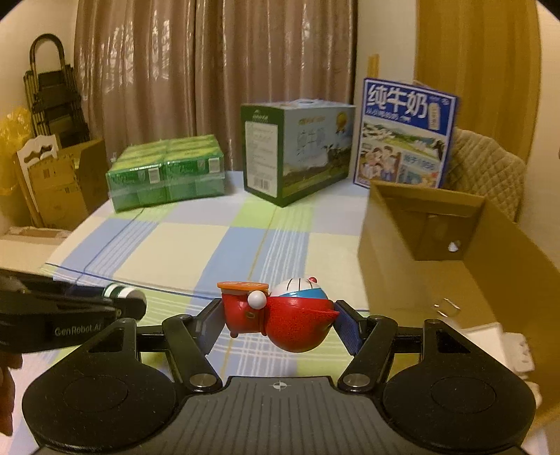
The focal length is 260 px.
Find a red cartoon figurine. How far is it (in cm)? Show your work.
Position in the image: (296, 315)
Edges: (225, 319), (338, 313)
Size in the image = sqrt((338 - 225)**2 + (319 - 313)**2) = 113 px
Actual size ~ 5.7 cm
Depth = focal length * actual size / size in the image = 260 * 5.7 / 113 = 13.1 cm
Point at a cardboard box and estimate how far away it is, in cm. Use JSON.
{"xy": [296, 144], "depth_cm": 48.3}
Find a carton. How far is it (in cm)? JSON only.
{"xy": [69, 187], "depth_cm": 86.8}
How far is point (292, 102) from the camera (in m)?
0.52
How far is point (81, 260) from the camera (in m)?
0.38
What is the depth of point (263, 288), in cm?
13.2
